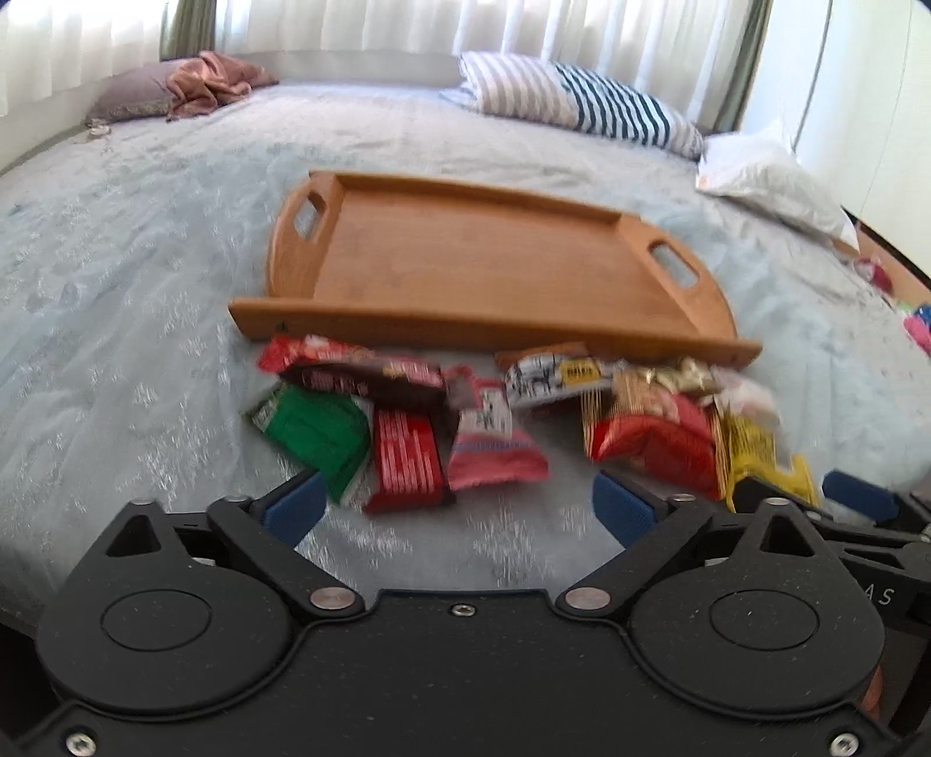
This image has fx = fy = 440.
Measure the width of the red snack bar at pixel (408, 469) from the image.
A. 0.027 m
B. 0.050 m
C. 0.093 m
A
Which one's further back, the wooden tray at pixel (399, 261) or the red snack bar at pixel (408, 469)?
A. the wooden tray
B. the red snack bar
A
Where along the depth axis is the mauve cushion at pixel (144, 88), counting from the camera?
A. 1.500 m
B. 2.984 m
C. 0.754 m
C
